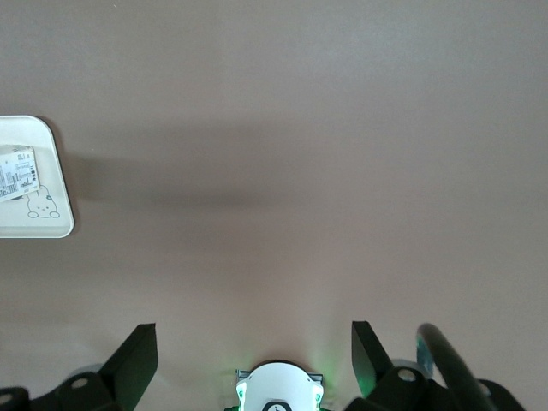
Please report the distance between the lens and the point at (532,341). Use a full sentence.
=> The point at (532,341) is at a depth of 65.2 cm.
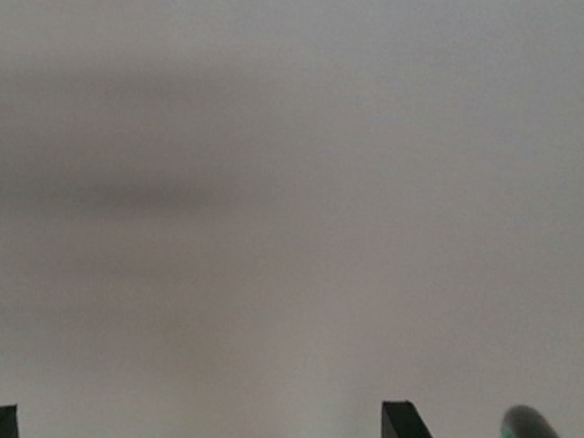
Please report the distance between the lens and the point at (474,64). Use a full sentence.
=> The point at (474,64) is at a depth of 56.3 cm.
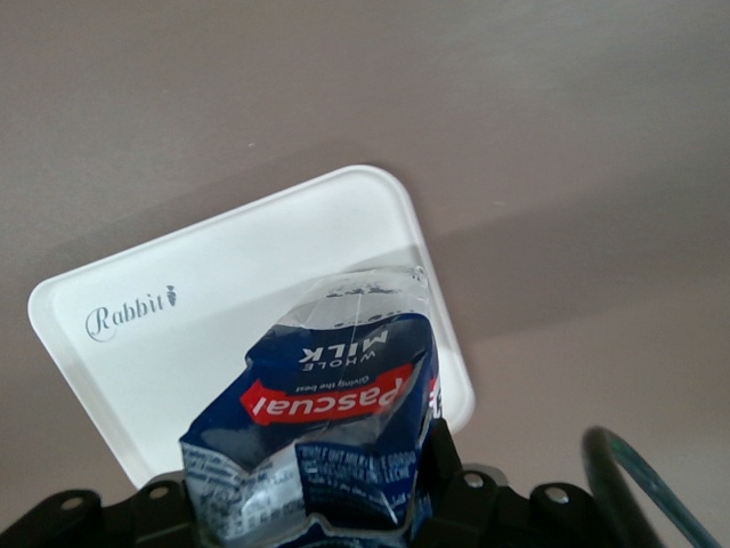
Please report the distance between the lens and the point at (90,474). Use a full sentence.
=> The point at (90,474) is at a depth of 39.2 cm.
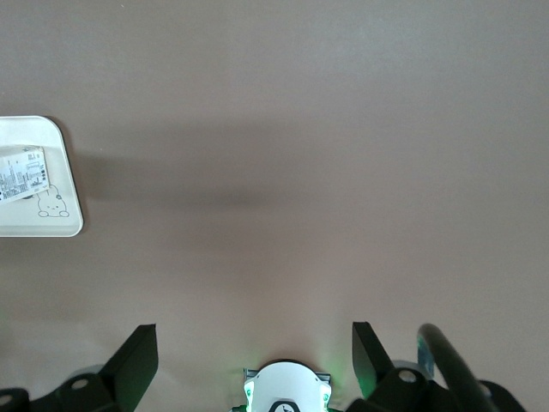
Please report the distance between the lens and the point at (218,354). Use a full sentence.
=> The point at (218,354) is at a depth of 71.0 cm.
